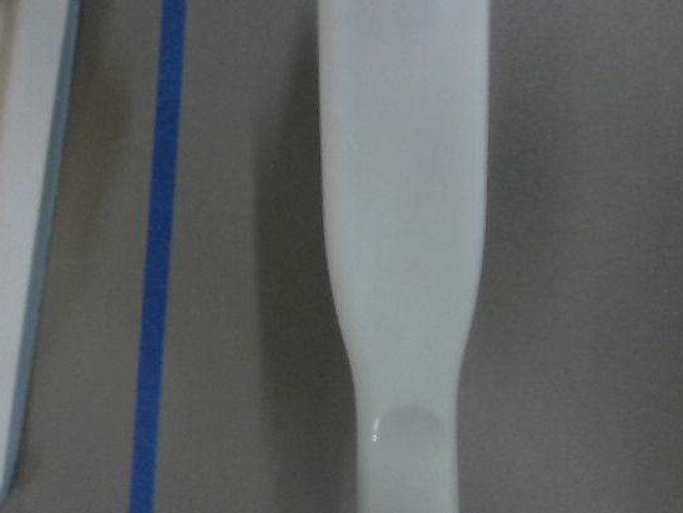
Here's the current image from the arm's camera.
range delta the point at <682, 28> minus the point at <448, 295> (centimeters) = 8.2
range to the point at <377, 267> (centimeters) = 13.2
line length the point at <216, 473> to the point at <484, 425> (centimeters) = 10.9
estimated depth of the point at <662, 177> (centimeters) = 21.8
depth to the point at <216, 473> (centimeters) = 23.6
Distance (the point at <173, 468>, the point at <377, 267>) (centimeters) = 15.4
